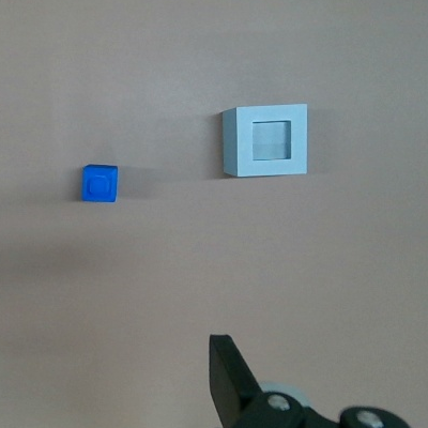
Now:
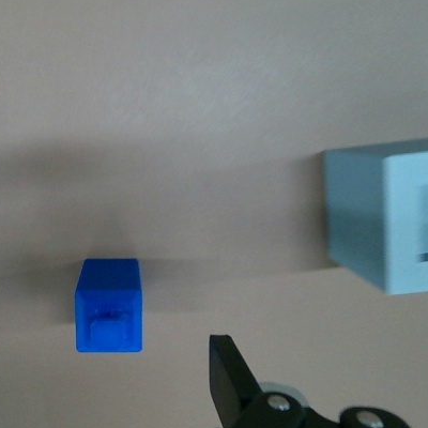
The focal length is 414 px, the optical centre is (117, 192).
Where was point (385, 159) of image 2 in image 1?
[236, 108]
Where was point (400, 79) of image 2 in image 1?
[264, 76]
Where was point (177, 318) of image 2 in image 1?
[138, 202]
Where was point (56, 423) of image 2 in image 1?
[65, 261]
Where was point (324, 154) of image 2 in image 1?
[222, 113]
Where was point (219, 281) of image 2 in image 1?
[162, 182]
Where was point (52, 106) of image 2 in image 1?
[77, 78]
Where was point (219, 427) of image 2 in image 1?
on the gripper
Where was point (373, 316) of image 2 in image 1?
[248, 208]
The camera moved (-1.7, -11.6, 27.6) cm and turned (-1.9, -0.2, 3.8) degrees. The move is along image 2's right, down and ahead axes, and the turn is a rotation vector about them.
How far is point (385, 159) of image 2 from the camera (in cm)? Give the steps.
Match in image 1: (236, 108)
Lens distortion: small
With the camera's turn undone = (236, 108) rotated by (1.9, 0.2, -3.8) degrees = (232, 86)
Shift in x = 232 − 385 = -153 px
Pixels from centre = 232 − 117 = 115 px
Depth = (focal length × move right − pixels from centre × move ahead) / shift = (414 × (-1.7) − 115 × 27.6) / (-153) = (-703.8 − 3174) / (-153) = -3877.8 / (-153) = 25.3 cm
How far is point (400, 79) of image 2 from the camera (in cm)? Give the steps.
Match in image 1: (264, 76)
Lens distortion: too large to triangulate
Depth ≈ 32.1 cm
